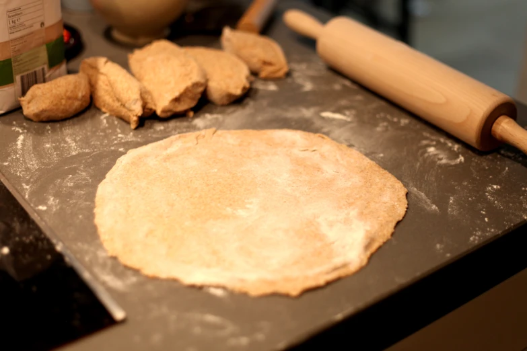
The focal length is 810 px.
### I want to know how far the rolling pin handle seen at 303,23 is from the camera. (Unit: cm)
Around 111.9 cm.

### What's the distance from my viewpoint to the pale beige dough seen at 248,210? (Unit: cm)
Around 81.4 cm.

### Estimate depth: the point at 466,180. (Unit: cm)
Around 88.3 cm.

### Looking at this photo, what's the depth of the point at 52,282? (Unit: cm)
Around 74.0 cm.

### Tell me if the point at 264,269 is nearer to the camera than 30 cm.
No.

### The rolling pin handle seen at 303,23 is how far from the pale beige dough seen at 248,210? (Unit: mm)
Around 397 mm.

